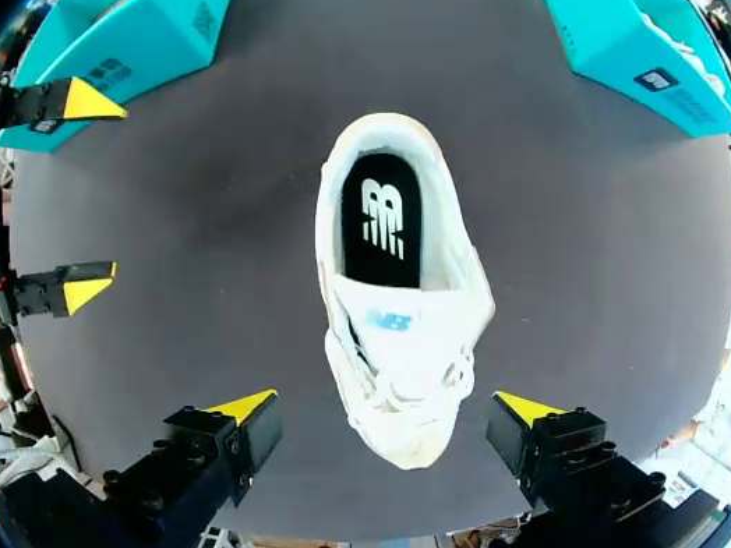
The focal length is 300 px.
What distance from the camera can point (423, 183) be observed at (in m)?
0.18

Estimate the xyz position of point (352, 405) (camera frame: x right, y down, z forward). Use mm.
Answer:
(-11, 98, 205)

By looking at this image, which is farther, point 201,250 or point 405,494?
point 405,494

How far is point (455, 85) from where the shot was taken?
0.763ft

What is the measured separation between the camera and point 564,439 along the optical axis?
5.7 centimetres

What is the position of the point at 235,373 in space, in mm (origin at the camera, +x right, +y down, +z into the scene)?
(-135, 99, 267)

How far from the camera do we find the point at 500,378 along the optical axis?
0.889 feet

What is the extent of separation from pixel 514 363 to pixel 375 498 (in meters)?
0.24

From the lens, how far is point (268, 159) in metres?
0.24

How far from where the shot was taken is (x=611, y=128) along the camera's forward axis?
0.767ft

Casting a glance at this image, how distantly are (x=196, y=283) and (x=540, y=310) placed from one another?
13.70 inches

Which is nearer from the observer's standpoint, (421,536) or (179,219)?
(179,219)

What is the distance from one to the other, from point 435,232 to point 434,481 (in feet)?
0.99

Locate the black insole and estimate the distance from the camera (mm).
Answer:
[380,219], 205 mm

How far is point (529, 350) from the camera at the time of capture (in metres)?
0.27

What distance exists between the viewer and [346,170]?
157mm

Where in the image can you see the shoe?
(401, 303)

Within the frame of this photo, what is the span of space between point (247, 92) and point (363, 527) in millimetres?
550

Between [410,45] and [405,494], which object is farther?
[405,494]
